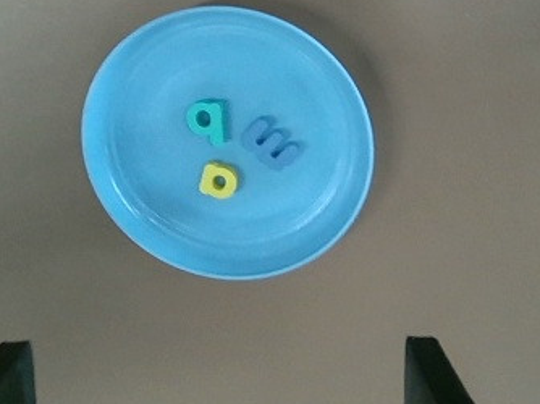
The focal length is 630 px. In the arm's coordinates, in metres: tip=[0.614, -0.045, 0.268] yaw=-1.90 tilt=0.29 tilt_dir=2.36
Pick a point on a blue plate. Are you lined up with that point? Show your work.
Blue plate: pixel (241, 58)
Going straight down, the gripper lands at: (297, 69)
Gap right in the image ≈ -0.036 m
Gap up in the image ≈ 0.007 m
Image right, in the arm's axes = (cos(yaw), sin(yaw)) = (cos(-1.90), sin(-1.90)) = (-0.323, -0.946)
Image up, in the arm's axes = (-sin(yaw), cos(yaw)) = (0.946, -0.323)
Move = gap right · image right + gap up · image up = -0.036 · (-0.323, -0.946) + 0.007 · (0.946, -0.323) = (0.018, 0.032) m
Goal = tip + move = (0.614, -0.045) + (0.018, 0.032) = (0.632, -0.013) m
Distance to move = √(0.018² + 0.032²) = 0.037 m
Lined up (within 0.02 m)? 0.037 ≥ 0.02, so no
